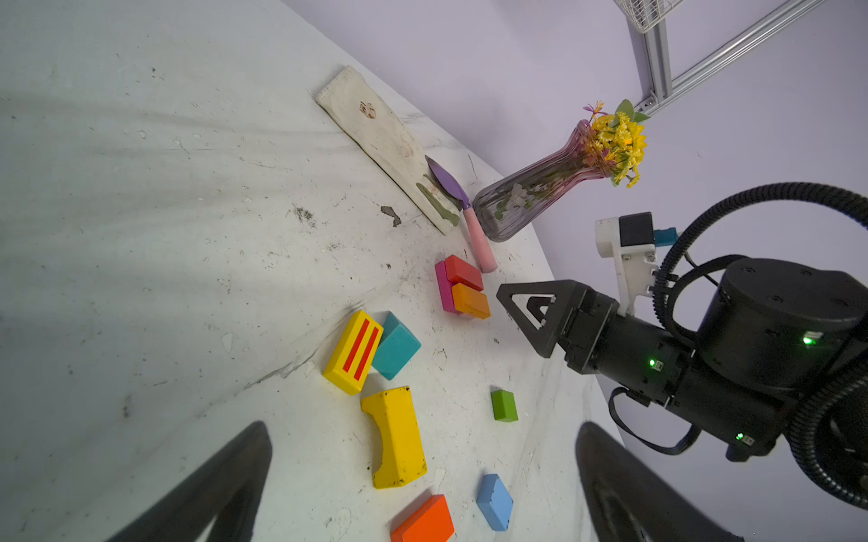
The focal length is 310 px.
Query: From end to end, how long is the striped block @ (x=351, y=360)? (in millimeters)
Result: Around 58 mm, longest side.
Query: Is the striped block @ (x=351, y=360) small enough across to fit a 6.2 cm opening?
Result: yep
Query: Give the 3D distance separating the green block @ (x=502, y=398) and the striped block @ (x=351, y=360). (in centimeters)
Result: It comes to 21.2 cm.
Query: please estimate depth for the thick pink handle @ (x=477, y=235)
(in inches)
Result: Approximately 19.2 in.
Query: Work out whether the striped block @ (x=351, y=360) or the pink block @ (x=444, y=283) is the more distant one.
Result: That would be the pink block.
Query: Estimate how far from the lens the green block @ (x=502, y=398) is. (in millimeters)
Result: The camera is 364 mm from the green block @ (x=502, y=398).
